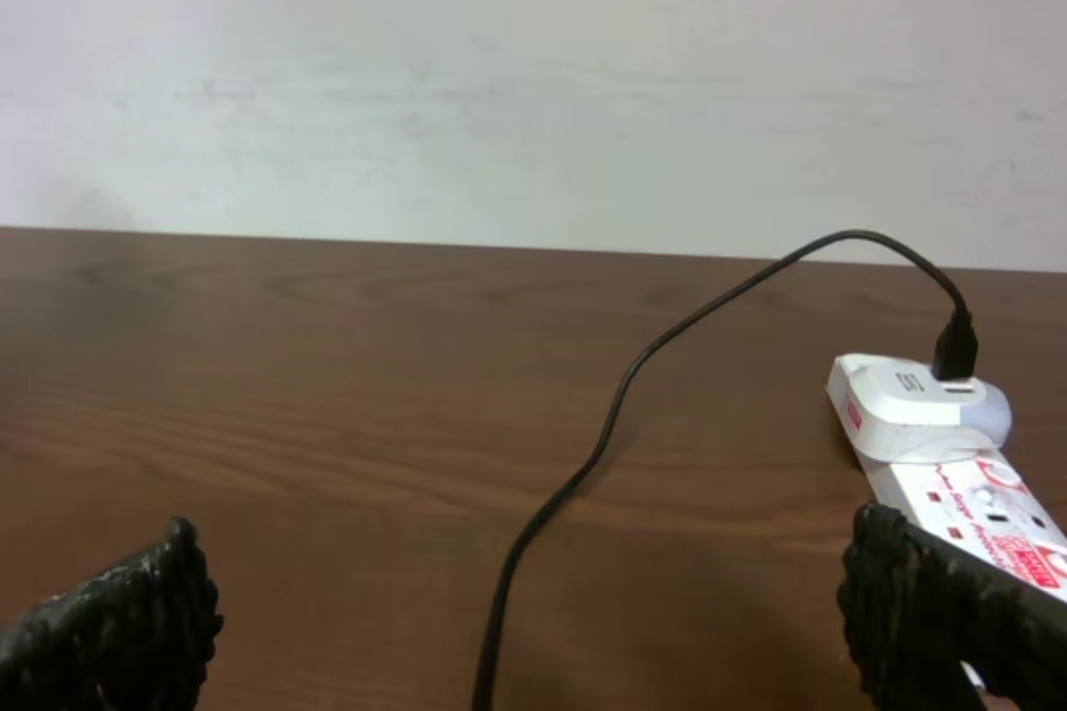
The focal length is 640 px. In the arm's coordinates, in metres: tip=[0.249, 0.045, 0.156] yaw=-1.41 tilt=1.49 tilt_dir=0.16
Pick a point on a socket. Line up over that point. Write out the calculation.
Socket: pixel (994, 522)
Going straight down, the gripper lands: below the image
Offset right in the image ≈ 0.209 m
Offset up in the image ≈ 0.143 m
Image right, in the arm's axes = (cos(yaw), sin(yaw)) = (cos(-1.41), sin(-1.41)) = (0.160, -0.987)
Image up, in the arm's axes = (-sin(yaw), cos(yaw)) = (0.987, 0.160)
Move = offset right × image right + offset up × image up = 0.209 × (0.160, -0.987) + 0.143 × (0.987, 0.160) = (0.175, -0.183) m
Goal = tip + move = (0.249, 0.045) + (0.175, -0.183) = (0.424, -0.138) m
Length of the move = √(0.175² + (-0.183)²) = 0.253 m
Lined up before the move (within 0.02 m)? 0.253 ≥ 0.02, so no
